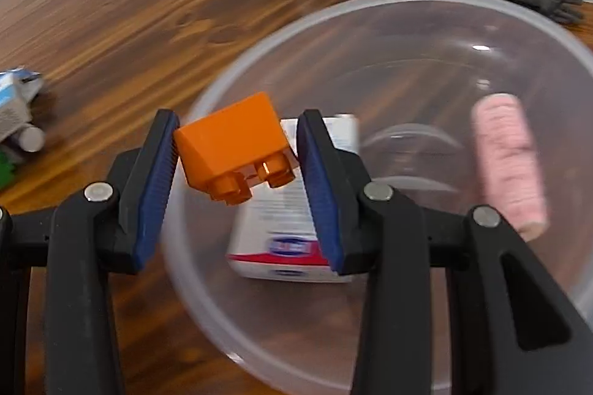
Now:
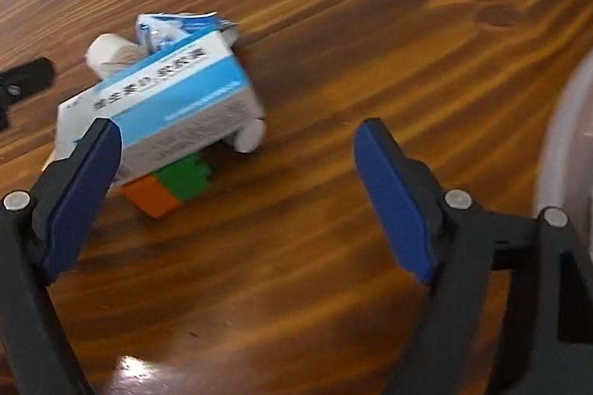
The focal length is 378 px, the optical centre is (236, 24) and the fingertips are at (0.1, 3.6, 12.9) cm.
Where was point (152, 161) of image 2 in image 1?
out of view
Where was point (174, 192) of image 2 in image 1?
out of view
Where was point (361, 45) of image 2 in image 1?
[119, 75]
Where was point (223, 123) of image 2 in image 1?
[4, 124]
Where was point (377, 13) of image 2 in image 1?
[137, 51]
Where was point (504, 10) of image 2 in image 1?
[232, 30]
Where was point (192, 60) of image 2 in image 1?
out of view
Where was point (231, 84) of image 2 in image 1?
[5, 98]
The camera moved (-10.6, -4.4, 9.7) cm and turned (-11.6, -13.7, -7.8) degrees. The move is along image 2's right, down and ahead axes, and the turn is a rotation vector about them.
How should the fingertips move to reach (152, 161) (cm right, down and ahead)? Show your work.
Same point in image 1: out of view, so can't triangulate
Depth ~ 16.9 cm
Right of the camera ~ -4.0 cm
Down from the camera ~ 6.6 cm
From the fingertips = (right, down, depth) - fingertips = (-4.0, 6.6, 16.9) - (0.1, 3.6, 12.9) = (-4.1, 3.0, 4.0) cm
Between the fingers? no
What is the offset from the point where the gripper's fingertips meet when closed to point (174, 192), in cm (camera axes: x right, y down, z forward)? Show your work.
Same point in image 1: out of view, so can't triangulate
Depth ~ 18.4 cm
Right of the camera ~ -3.3 cm
Down from the camera ~ 8.9 cm
From the fingertips = (right, down, depth) - fingertips = (-3.3, 8.9, 18.4) - (0.1, 3.6, 12.9) = (-3.4, 5.3, 5.5) cm
Between the fingers? no
